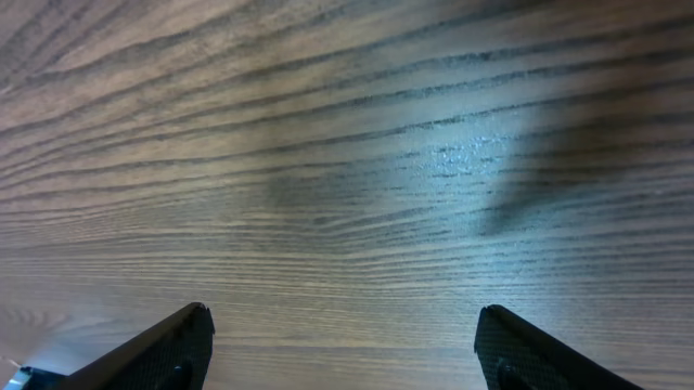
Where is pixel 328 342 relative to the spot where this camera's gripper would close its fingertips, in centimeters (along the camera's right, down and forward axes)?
(-0.9, 4.7, 9.8)

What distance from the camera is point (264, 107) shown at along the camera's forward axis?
0.092 m

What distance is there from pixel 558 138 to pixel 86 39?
120mm

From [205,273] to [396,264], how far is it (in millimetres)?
101

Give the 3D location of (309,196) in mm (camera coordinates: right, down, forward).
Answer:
(-11, 1, 112)

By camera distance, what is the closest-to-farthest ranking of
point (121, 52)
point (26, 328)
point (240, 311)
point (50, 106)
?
point (121, 52)
point (50, 106)
point (240, 311)
point (26, 328)

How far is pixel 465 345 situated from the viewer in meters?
0.153

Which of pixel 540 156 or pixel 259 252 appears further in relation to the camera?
pixel 259 252

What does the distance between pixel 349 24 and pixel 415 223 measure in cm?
6.0

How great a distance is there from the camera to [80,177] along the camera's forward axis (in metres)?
0.142

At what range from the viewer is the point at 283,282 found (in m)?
0.157

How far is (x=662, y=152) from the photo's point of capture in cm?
7.2

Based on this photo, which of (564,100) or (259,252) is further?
(259,252)

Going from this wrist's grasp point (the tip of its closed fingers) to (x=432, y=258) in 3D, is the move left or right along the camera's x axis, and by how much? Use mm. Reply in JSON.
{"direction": "right", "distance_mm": 30}

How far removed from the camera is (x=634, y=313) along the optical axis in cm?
10.9

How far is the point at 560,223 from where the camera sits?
0.304ft

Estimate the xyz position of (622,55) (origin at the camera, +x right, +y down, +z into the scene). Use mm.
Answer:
(50, -25, 62)

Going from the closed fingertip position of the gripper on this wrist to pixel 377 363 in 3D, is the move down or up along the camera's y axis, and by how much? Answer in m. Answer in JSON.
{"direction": "down", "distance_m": 0.060}

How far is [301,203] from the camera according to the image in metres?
0.115

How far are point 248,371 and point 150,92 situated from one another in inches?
9.84

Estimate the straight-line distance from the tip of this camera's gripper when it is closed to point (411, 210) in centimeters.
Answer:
3.7

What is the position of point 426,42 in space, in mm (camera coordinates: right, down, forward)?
(17, -30, 70)

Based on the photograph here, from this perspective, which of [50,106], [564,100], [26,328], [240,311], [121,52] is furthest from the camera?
[26,328]

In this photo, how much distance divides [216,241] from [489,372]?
0.365 feet

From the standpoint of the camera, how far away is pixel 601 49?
63mm

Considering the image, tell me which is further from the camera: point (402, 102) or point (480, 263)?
point (480, 263)

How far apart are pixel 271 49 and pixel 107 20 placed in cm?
4.4
